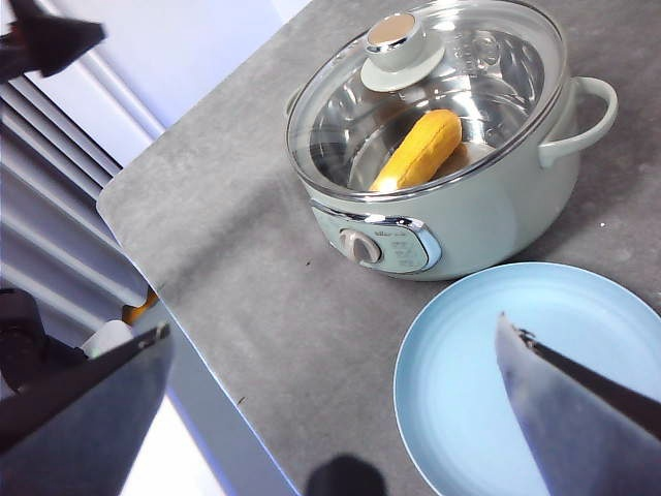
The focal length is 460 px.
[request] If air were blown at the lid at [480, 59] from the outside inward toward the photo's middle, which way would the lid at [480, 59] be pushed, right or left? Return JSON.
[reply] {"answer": "left"}
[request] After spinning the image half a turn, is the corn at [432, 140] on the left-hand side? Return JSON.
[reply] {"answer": "yes"}
